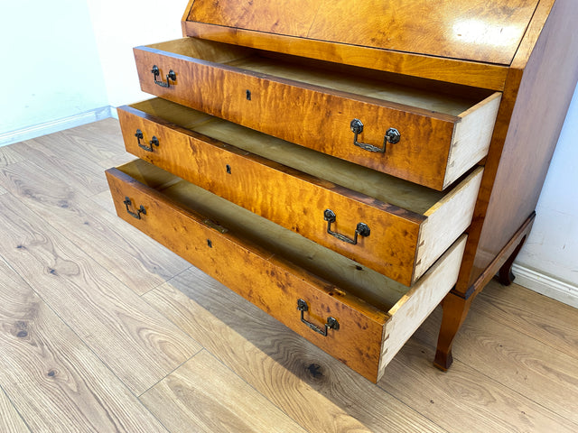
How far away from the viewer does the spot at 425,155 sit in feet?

It's about 4.1 feet away.

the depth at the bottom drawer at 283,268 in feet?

That's 4.7 feet.

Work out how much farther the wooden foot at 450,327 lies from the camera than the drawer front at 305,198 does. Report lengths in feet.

About 0.8 feet.

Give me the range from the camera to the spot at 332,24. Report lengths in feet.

It's roughly 4.9 feet from the lens.

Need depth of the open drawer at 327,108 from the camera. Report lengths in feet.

Depth: 4.4 feet.

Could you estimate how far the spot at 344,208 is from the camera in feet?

Around 4.3 feet.

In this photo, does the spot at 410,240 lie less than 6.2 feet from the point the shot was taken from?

Yes

